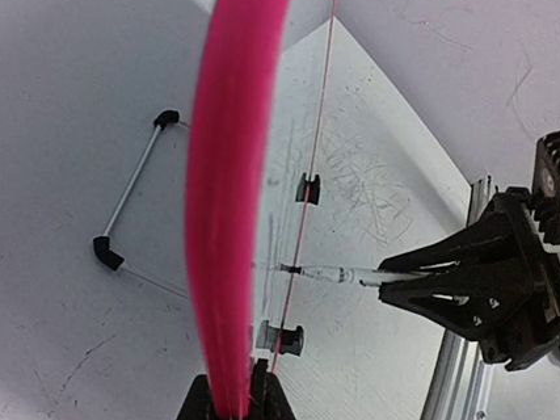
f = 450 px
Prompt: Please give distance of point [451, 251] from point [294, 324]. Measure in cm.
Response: 17.5

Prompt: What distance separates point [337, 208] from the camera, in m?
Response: 0.485

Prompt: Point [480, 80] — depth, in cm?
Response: 70.7

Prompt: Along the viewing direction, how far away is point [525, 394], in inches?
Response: 24.0

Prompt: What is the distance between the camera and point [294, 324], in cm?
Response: 37.5

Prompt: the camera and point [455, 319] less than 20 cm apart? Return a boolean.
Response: false

